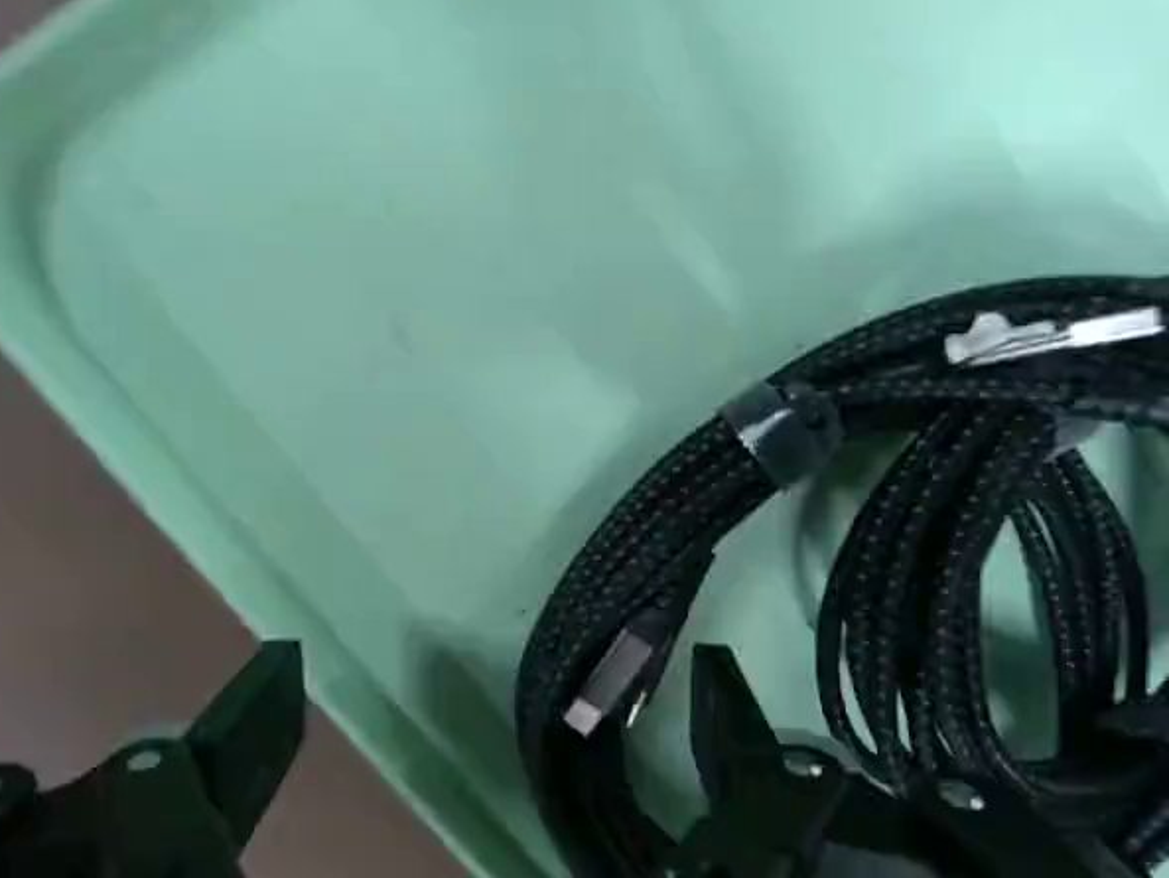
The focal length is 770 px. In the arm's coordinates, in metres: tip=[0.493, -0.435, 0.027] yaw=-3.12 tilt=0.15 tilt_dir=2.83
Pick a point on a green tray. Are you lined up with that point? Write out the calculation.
Green tray: pixel (377, 235)
Spot straight below the gripper: (491, 600)
Offset right in the picture ~ -0.024 m
Offset up in the picture ~ 0.087 m
Picture right, in the arm's axes = (cos(yaw), sin(yaw)) = (cos(-3.12), sin(-3.12)) = (-1.000, -0.022)
Picture up, in the arm's axes = (-sin(yaw), cos(yaw)) = (0.022, -1.000)
Move = offset right * picture right + offset up * picture up = -0.024 * (-1.000, -0.022) + 0.087 * (0.022, -1.000) = (0.026, -0.086) m
Target = tip + move = (0.493, -0.435) + (0.026, -0.086) = (0.519, -0.521) m
Length of the move = sqrt(0.026**2 + (-0.086)**2) = 0.090 m
Lined up (within 0.02 m)? 0.090 >= 0.02, so no
